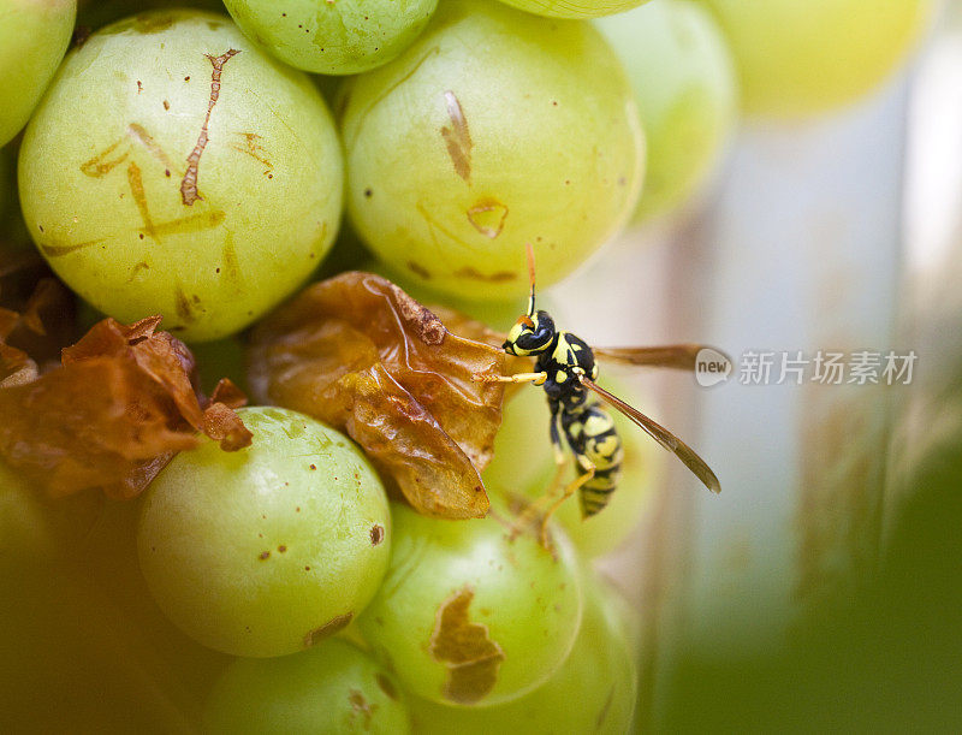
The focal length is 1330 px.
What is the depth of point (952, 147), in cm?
12.7
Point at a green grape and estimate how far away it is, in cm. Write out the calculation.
Position in the image: (180, 175)
Endpoints: (65, 61), (296, 285)
Span in pixels = sqrt((296 - 65)**2 + (285 - 61)**2) = 322 px
True span ~ 1.9 cm
Depth = focal length * true span / span in pixels = 1330 * 1.9 / 322 = 7.8 cm
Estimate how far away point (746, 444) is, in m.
0.129
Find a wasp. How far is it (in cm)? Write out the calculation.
Position in the image: (582, 404)
Endpoints: (529, 246), (712, 491)
Span in pixels = sqrt((712 - 529)**2 + (491 - 246)**2) = 306 px
True span ~ 2.1 cm
Depth = focal length * true span / span in pixels = 1330 * 2.1 / 306 = 9.1 cm
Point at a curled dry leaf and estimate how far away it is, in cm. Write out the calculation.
Position in the image: (387, 386)
Endpoints: (286, 304), (486, 463)
Span in pixels = sqrt((486 - 286)**2 + (463 - 304)**2) = 256 px
True span ~ 1.6 cm
Depth = focal length * true span / span in pixels = 1330 * 1.6 / 256 = 8.3 cm
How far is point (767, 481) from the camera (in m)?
0.126
